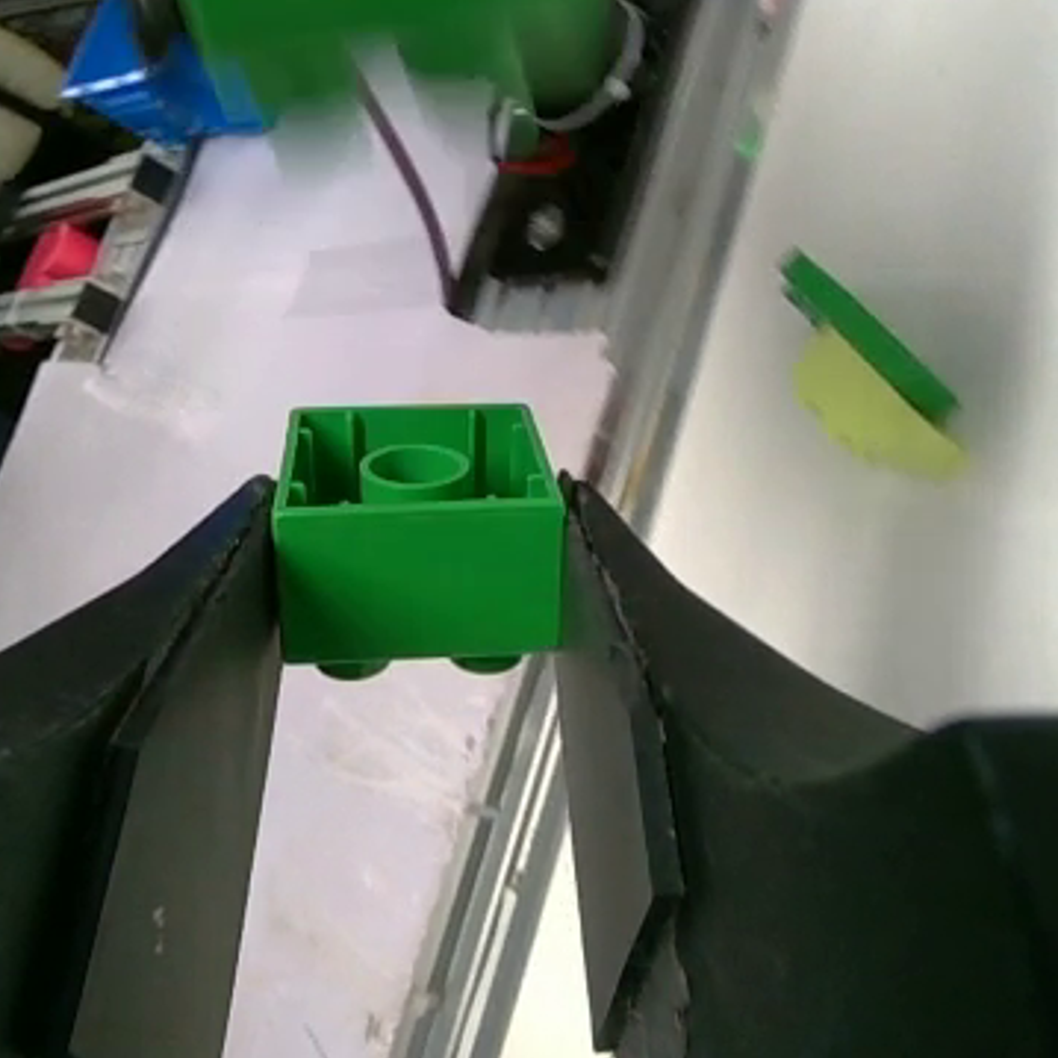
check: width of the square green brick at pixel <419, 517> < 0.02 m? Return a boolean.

false

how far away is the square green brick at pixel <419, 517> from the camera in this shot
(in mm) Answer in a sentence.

The camera is separated from the square green brick at pixel <419, 517> by 128 mm.

